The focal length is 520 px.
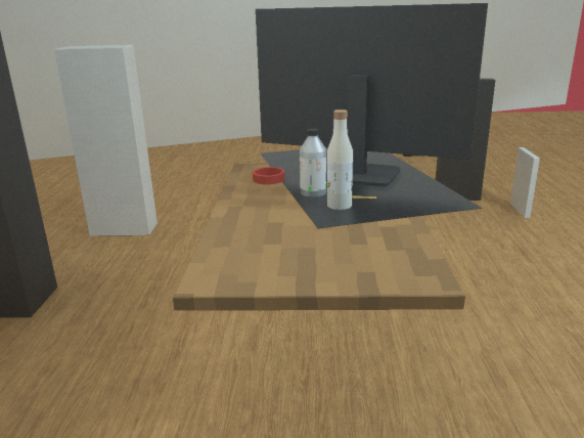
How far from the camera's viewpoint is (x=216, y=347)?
76.44 inches

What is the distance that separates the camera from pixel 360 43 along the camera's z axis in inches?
54.60

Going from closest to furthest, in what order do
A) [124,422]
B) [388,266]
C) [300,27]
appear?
[388,266], [300,27], [124,422]

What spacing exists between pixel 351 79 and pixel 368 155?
1.193 ft

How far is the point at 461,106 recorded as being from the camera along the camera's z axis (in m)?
1.34

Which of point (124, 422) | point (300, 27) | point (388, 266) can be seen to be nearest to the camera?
point (388, 266)

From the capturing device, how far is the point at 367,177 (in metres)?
1.46

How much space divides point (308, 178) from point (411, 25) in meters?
0.46

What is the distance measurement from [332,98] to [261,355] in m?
0.96

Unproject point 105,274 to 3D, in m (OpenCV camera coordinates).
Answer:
(-0.889, 0.266, 2.497)

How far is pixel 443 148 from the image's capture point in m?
1.40

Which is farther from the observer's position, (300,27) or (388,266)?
(300,27)

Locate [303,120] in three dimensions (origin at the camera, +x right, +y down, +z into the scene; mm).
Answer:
(33, -288, 1529)

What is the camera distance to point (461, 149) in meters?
1.38

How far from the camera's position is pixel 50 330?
2.07 metres

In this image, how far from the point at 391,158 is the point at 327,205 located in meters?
0.48

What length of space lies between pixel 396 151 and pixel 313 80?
1.006 feet

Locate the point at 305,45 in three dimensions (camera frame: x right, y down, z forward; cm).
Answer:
(3.7, -47.7, 144.8)

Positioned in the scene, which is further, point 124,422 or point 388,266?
point 124,422

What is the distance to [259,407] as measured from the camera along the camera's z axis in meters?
1.64

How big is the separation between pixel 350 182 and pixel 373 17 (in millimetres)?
445

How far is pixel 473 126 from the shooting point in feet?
4.42
